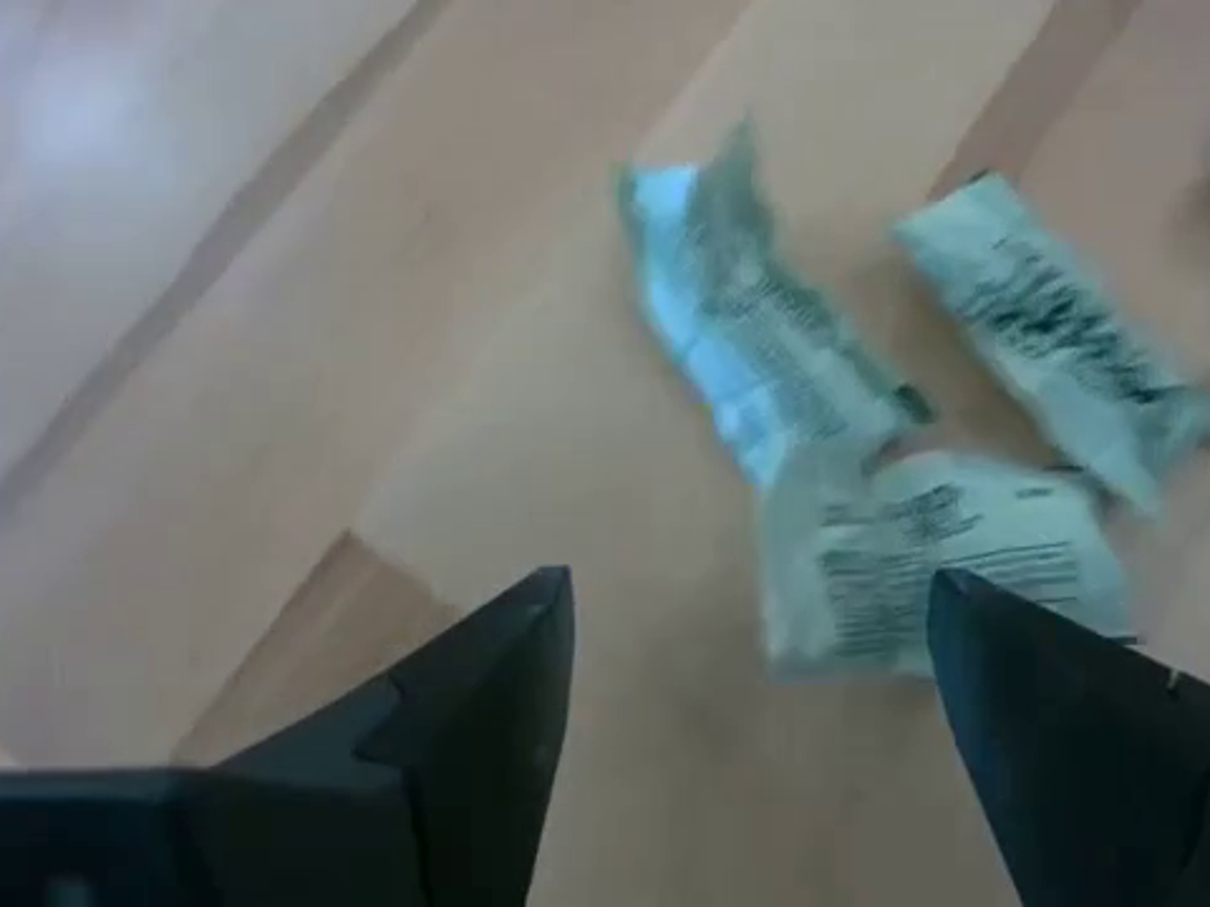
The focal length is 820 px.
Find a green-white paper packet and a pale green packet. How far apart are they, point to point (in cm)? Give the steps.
Green-white paper packet: at (1080, 364), depth: about 11.6 cm
Pale green packet: at (754, 331), depth: about 11.5 cm
Offset in the image plane: about 4.7 cm
Depth offset = 11.6 - 11.5 = 0.1 cm
Total distance = sqrt(offset in the image plane^2 + depth offset^2) = sqrt(4.7^2 + 0.1^2) = 4.7 cm
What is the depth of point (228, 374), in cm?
12.7
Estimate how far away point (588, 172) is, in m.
0.133
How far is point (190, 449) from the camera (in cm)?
12.4
